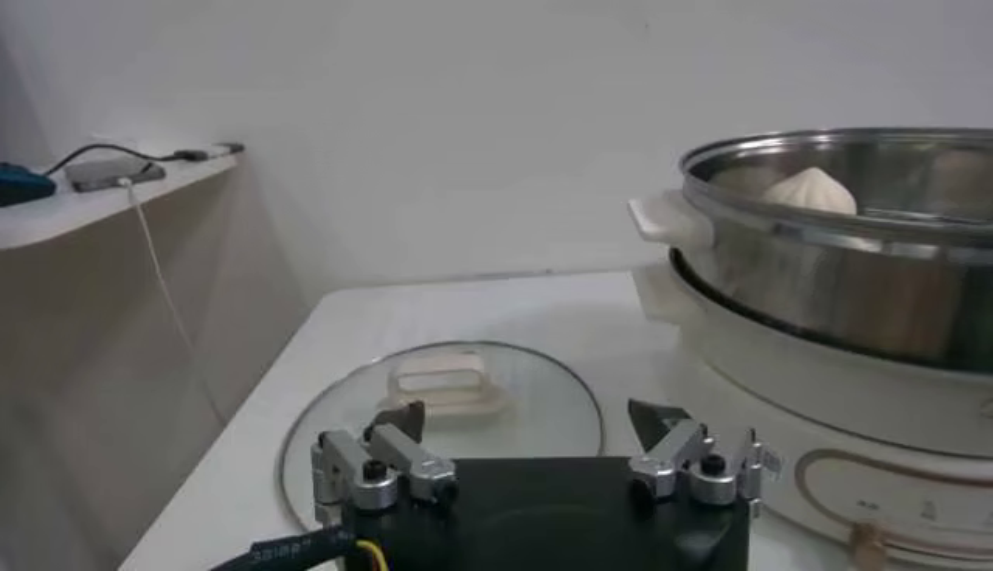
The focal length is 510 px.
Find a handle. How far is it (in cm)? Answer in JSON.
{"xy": [671, 222], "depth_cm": 33.6}
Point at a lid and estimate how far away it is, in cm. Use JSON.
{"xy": [512, 407], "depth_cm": 48.3}
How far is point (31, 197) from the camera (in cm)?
48.6
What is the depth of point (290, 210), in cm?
73.7
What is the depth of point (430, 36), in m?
0.642
